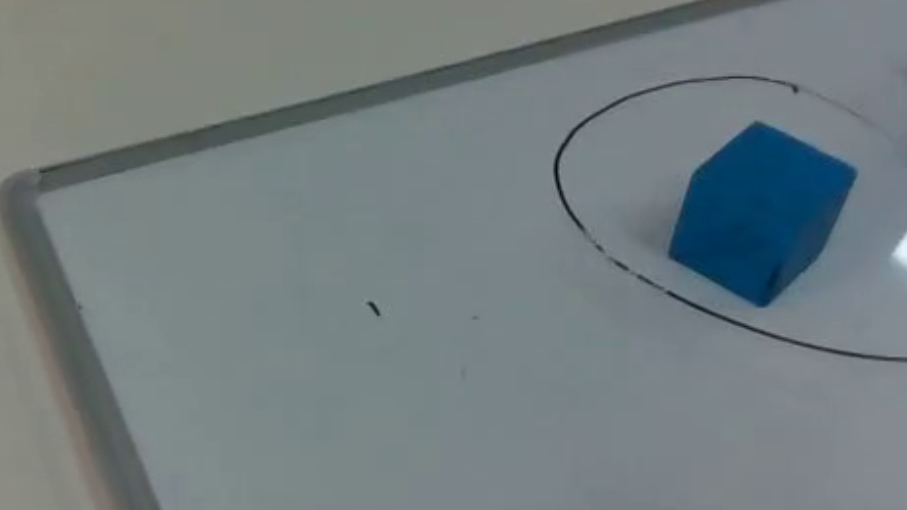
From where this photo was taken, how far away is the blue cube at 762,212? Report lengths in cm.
Looks like 50.3 centimeters.
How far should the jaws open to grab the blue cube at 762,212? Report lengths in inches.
It measures about 2.6 inches.
